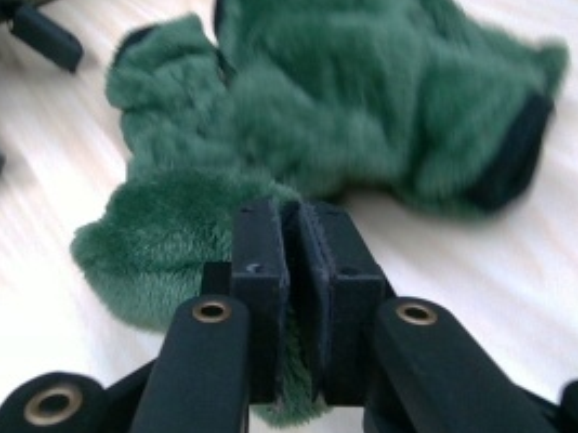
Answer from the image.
- Distance from camera: which is greater, point x=557, y=388 or point x=442, y=27?
Options: point x=442, y=27 | point x=557, y=388
- point x=442, y=27
- which one closer to camera, point x=518, y=375 or point x=568, y=18?
Options: point x=518, y=375 | point x=568, y=18
- point x=518, y=375
- What is the depth value of point x=447, y=165?
Options: 27.1 cm | 18.1 cm
- 18.1 cm
- Looking at this photo, what's the depth of point x=267, y=16?
Options: 32.2 cm | 53.0 cm | 19.5 cm | 87.3 cm
- 19.5 cm
- Depth reading at point x=53, y=306?
Options: 18.6 cm | 29.5 cm | 46.7 cm
- 18.6 cm
- Give an estimate of the distance between point x=447, y=165 and point x=568, y=18.
Options: 15.5 cm | 60.8 cm | 24.4 cm | 38.5 cm
- 15.5 cm
